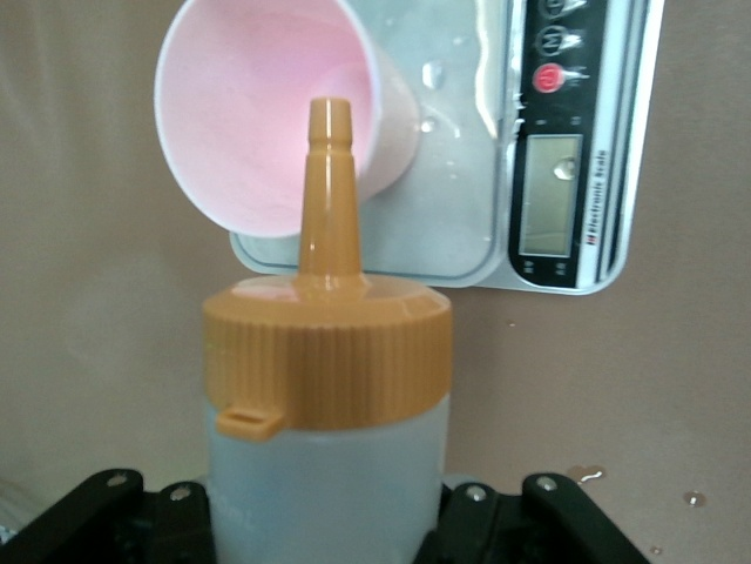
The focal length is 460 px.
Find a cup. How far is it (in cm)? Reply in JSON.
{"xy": [252, 123], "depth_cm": 16.5}
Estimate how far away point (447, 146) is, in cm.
20.1
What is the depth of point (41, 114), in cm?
32.6
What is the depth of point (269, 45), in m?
0.156
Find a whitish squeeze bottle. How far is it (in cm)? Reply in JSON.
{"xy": [330, 471], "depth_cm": 7.5}
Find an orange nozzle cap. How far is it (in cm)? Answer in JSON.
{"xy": [330, 212], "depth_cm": 9.6}
